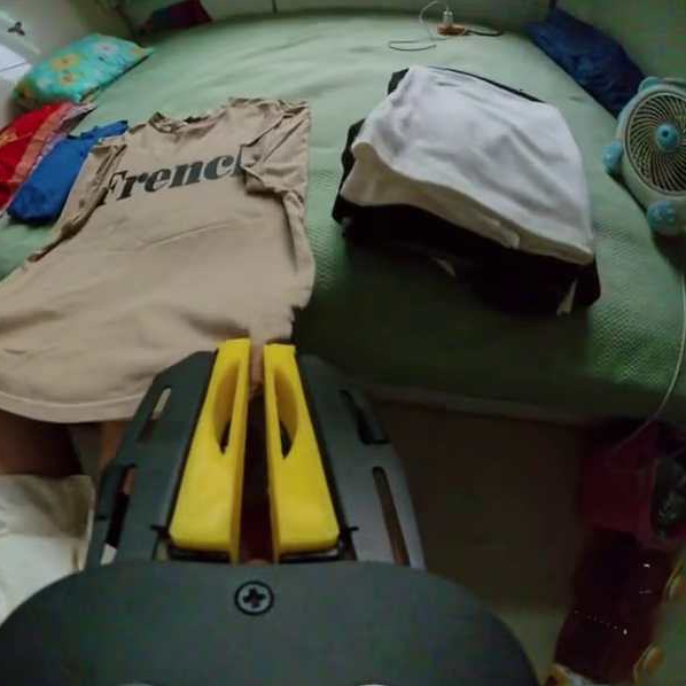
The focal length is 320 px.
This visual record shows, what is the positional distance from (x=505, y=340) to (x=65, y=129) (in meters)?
1.38

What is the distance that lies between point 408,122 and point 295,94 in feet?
1.55

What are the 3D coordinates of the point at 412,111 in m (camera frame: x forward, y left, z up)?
(0.317, -0.093, 0.262)

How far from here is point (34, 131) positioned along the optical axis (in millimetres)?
581

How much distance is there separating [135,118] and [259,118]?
439 mm

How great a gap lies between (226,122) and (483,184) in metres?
0.56

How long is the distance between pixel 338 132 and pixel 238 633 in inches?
25.81

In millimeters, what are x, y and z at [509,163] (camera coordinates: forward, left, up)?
(303, -192, 191)

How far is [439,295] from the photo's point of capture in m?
0.41

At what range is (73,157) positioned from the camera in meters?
0.55

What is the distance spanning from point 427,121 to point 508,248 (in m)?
0.17

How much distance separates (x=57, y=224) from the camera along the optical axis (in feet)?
1.54

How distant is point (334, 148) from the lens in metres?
0.51

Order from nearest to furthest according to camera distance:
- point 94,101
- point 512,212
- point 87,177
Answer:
point 512,212
point 87,177
point 94,101

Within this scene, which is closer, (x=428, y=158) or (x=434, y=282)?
(x=428, y=158)

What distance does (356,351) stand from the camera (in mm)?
440

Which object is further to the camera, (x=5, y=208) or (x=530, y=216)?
(x=5, y=208)

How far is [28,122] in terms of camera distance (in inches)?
22.52

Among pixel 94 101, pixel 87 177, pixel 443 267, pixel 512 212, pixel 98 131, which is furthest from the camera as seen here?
pixel 94 101

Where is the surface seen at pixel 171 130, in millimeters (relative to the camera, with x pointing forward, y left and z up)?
(564, 362, 497)

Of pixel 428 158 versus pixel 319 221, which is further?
pixel 319 221

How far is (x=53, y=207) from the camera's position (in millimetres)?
487

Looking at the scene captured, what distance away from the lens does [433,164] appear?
296 millimetres
